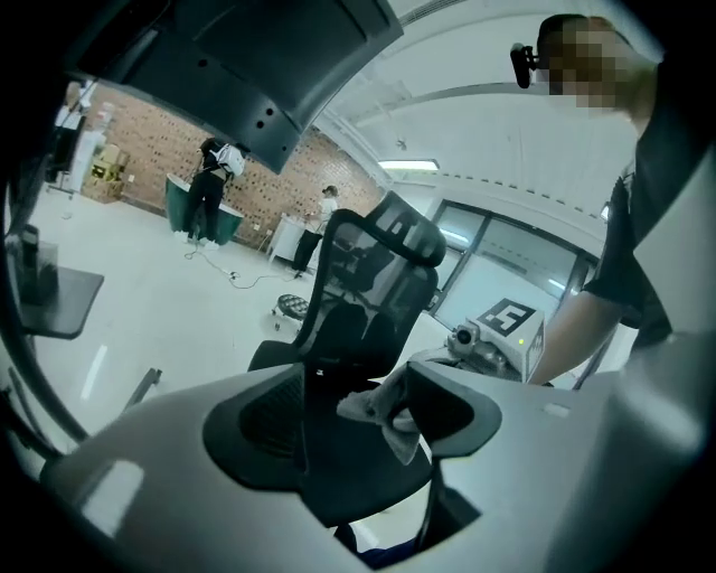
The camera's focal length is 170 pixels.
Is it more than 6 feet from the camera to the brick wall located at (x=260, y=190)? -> yep
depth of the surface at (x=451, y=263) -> 9.3 feet
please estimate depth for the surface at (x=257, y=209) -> 8.5 feet
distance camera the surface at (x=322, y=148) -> 8.7 feet
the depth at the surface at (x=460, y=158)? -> 6.8 feet
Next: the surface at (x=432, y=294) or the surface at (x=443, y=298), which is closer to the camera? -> the surface at (x=432, y=294)
